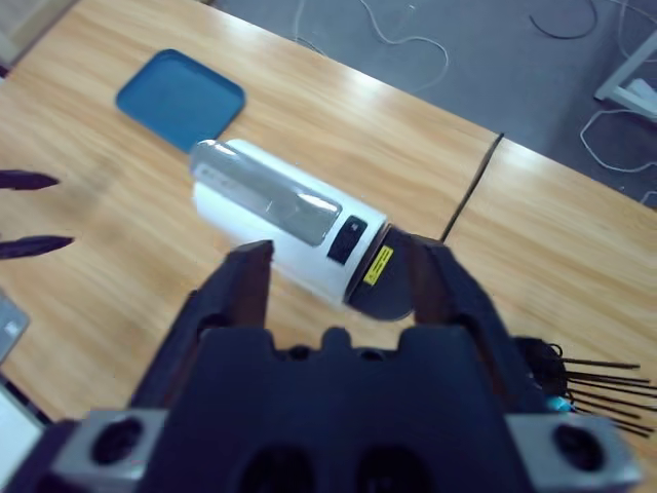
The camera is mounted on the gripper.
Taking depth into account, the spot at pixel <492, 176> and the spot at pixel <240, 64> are 53.7 cm apart.
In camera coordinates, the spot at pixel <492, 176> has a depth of 53.4 cm.
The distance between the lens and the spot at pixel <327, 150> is 56.1 cm.
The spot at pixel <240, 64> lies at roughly 61.6 cm from the camera.
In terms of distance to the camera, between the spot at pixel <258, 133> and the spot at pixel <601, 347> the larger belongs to the spot at pixel <258, 133>.
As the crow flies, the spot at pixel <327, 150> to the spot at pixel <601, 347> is 54.7 cm.
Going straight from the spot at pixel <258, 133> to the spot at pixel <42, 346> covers 52.1 cm.
